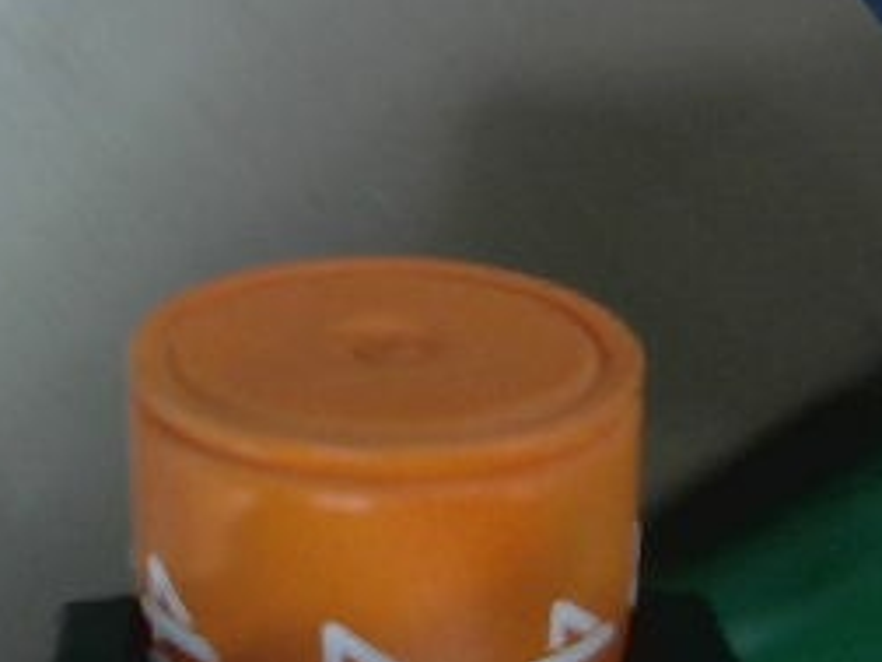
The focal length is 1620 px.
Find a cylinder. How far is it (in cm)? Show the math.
Location: (386, 593)
Endpoints: (138, 600), (635, 600)
Span in pixels = 635 - 138 = 497 px
Actual span ≈ 4.3 cm
Distance = focal length × actual span / span in pixels = 1620 × 4.3 / 497 = 14.0 cm
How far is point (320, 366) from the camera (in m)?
0.15
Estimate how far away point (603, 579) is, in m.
0.14
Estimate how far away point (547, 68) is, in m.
0.30
